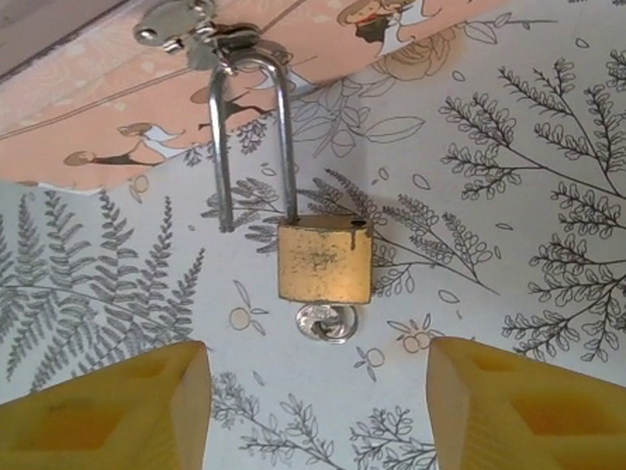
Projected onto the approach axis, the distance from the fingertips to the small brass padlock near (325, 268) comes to 2.7 inches.
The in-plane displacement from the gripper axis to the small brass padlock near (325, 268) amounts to 0.1 inches to the right and 1.2 inches down.
